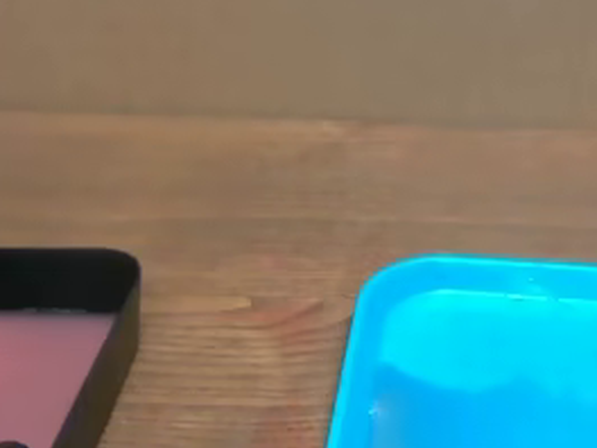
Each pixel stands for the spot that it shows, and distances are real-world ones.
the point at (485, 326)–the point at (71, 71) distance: 431 millimeters
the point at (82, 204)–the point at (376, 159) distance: 207 millimeters
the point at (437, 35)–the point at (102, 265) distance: 331 millimeters
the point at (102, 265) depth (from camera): 379 millimeters
